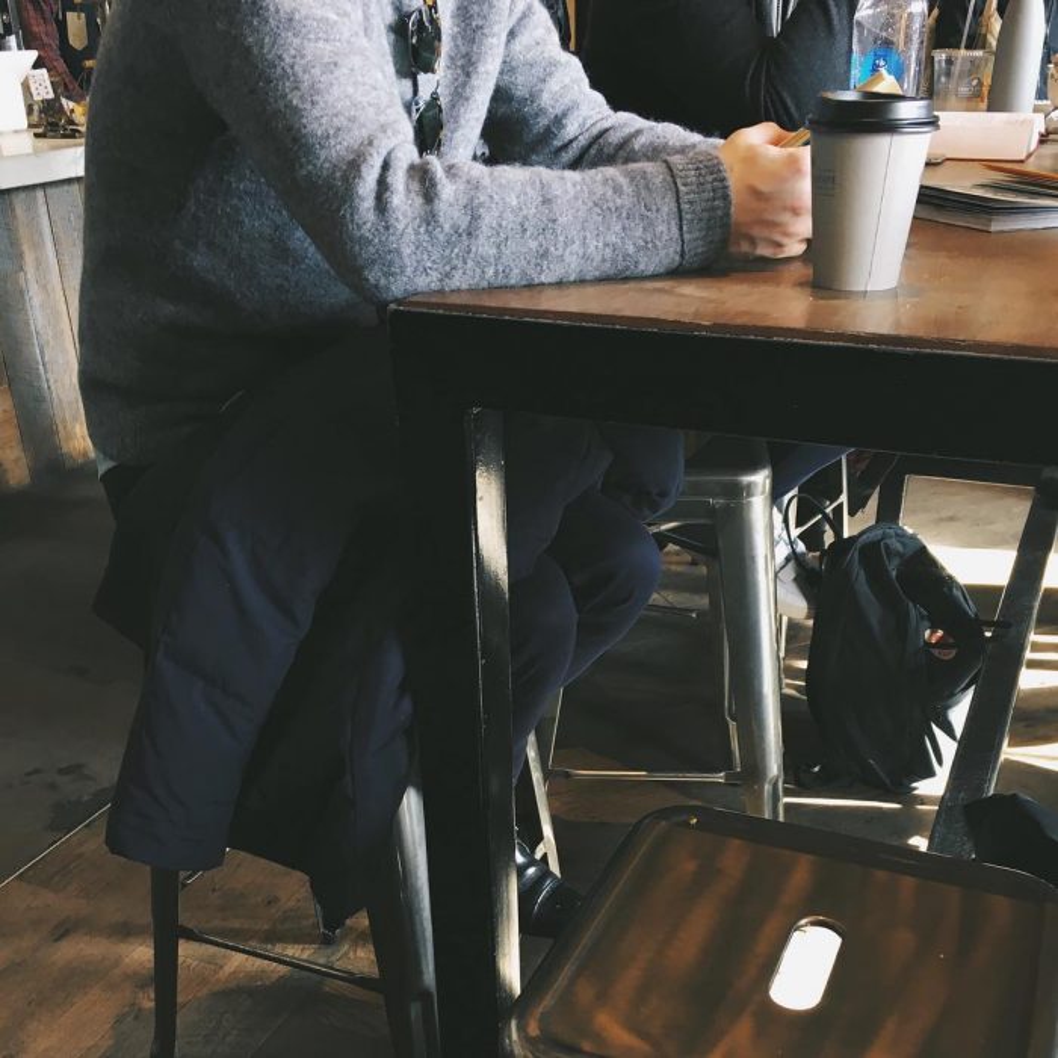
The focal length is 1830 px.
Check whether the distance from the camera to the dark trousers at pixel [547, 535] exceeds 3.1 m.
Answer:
No
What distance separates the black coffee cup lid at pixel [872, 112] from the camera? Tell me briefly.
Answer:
1.32 m from the camera.
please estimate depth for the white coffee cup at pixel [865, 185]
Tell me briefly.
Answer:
Depth: 1.35 m.
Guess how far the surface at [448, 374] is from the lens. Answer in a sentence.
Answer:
The surface at [448, 374] sits about 1.39 m away.
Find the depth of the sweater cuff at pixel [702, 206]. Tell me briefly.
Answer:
Roughly 1.49 m.
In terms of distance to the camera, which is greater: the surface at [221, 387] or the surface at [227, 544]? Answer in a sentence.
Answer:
It's the surface at [221, 387].
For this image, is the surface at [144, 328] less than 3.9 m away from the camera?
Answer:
Yes
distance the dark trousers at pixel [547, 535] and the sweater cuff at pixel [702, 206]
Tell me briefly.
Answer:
Looks like 0.34 m.
